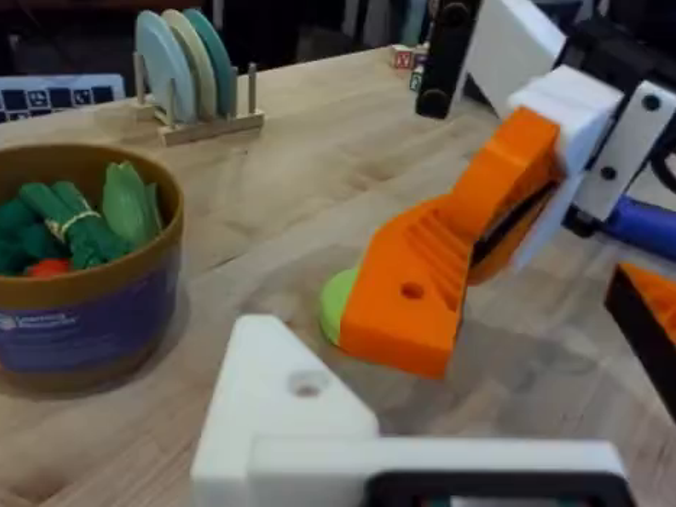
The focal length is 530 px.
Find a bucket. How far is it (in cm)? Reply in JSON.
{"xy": [61, 332], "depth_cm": 27.0}
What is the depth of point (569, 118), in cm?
20.6
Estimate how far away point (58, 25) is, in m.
1.324
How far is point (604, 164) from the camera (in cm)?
25.2
